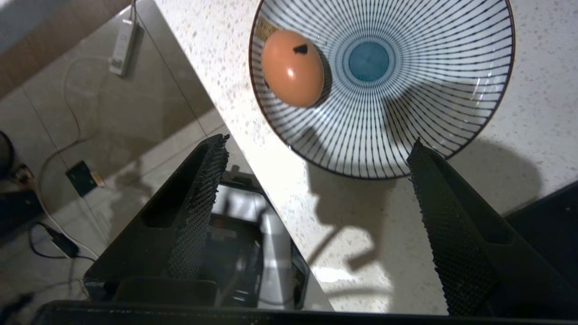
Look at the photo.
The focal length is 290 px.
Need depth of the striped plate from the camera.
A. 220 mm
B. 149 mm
A.
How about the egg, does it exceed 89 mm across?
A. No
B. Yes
A.
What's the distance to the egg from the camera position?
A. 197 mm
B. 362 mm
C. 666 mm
A.
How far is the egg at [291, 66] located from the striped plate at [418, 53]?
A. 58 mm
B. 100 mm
B.
